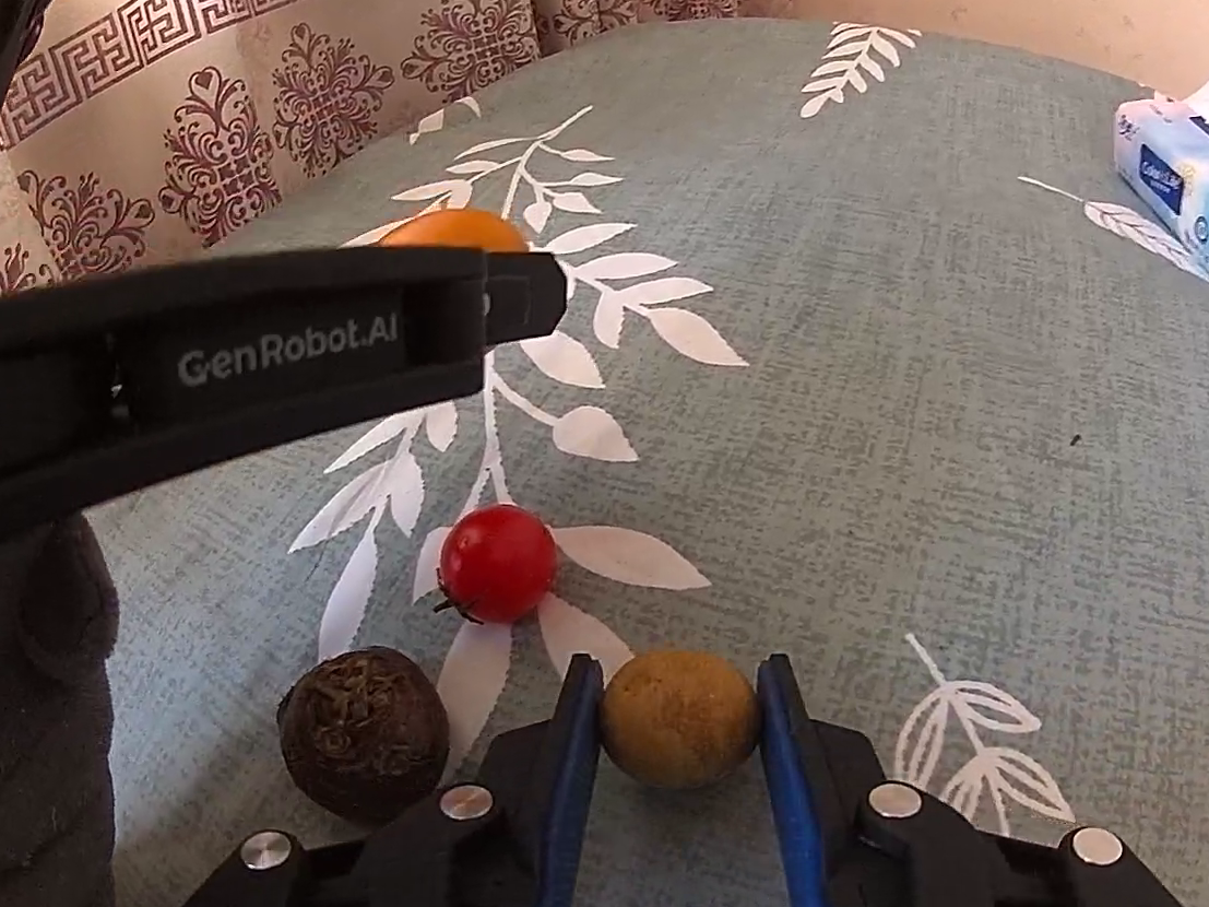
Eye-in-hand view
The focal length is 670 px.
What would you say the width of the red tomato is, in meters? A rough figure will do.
Approximately 0.03 meters.
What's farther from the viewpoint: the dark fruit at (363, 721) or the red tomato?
The red tomato.
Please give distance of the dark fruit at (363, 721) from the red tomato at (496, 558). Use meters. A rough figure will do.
Approximately 0.05 meters.
